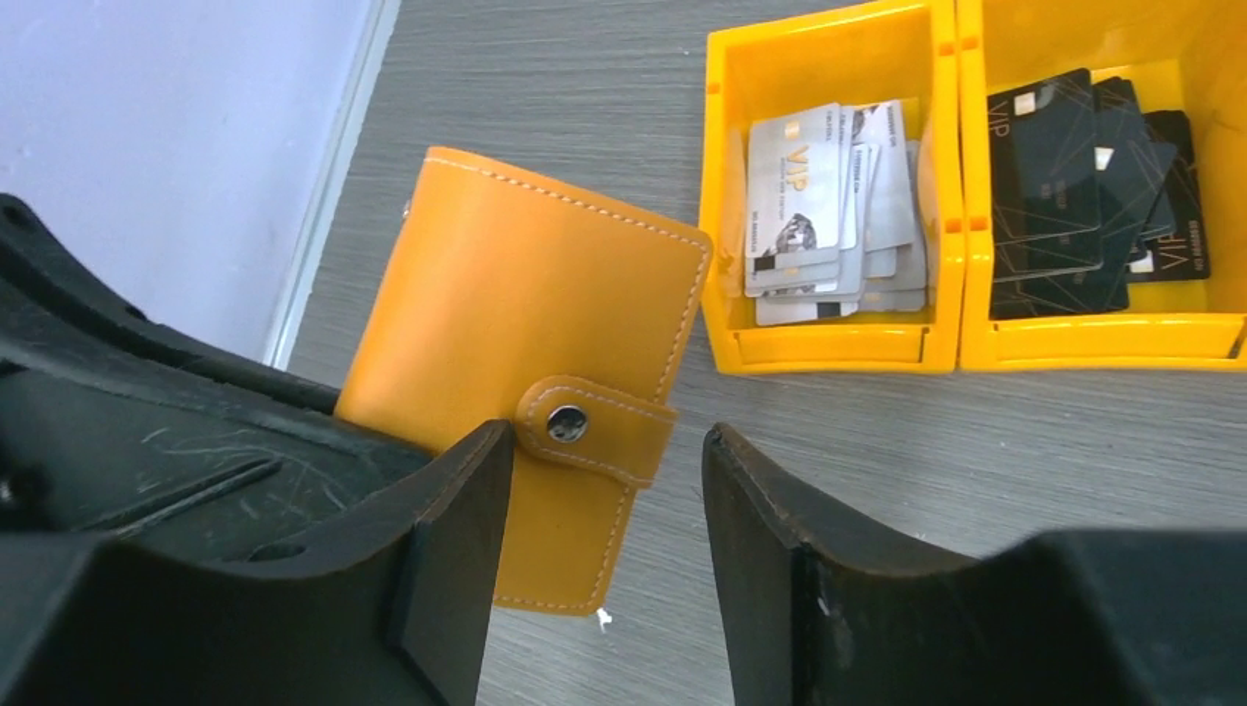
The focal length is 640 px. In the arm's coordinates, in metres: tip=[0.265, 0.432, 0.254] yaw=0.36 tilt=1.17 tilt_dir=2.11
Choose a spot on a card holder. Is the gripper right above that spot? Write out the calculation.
Card holder: pixel (530, 324)
Spot straight below the gripper: (602, 437)
Gap right in the picture ~ -0.011 m
Gap up in the picture ~ 0.023 m
Picture right, in the arm's axes = (cos(yaw), sin(yaw)) = (cos(0.36), sin(0.36)) = (0.936, 0.352)
Picture up, in the arm's axes = (-sin(yaw), cos(yaw)) = (-0.352, 0.936)
Move = gap right * picture right + gap up * picture up = -0.011 * (0.936, 0.352) + 0.023 * (-0.352, 0.936) = (-0.018, 0.018) m
Goal = tip + move = (0.265, 0.432) + (-0.018, 0.018) = (0.247, 0.450) m
Distance to move = sqrt((-0.018)**2 + 0.018**2) = 0.025 m
Lined up (within 0.02 m)? 0.025 >= 0.02, so no
